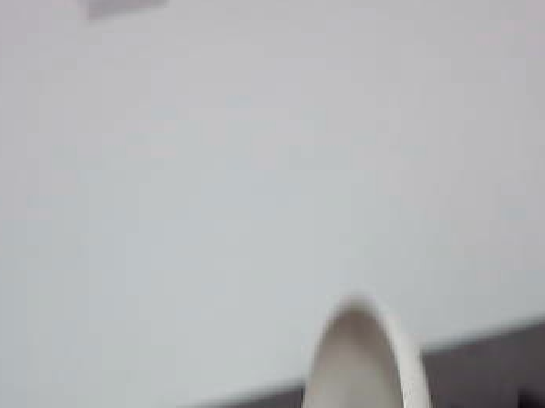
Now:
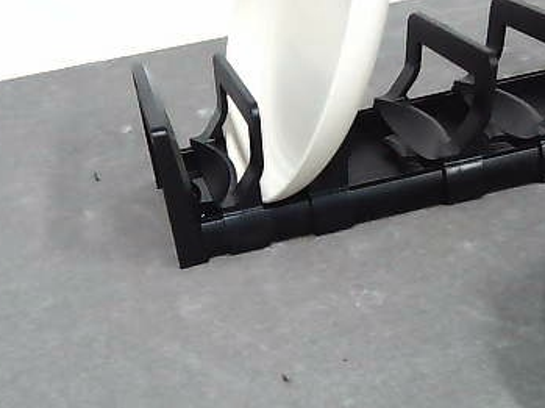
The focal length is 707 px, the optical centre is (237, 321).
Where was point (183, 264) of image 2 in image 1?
out of view
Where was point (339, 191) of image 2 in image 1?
out of view
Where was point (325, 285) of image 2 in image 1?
out of view
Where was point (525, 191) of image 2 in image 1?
out of view
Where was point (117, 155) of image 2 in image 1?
out of view
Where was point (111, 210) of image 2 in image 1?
out of view
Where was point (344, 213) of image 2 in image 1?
out of view
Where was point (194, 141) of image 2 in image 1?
out of view
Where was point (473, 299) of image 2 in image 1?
out of view
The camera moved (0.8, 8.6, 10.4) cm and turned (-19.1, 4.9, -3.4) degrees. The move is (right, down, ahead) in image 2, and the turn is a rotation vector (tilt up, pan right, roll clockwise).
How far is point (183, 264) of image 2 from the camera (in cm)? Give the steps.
Match in image 1: out of view, so can't triangulate
Estimated depth ≈ 39.0 cm
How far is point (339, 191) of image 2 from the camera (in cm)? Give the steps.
Match in image 1: out of view, so can't triangulate
Estimated depth ≈ 39.4 cm
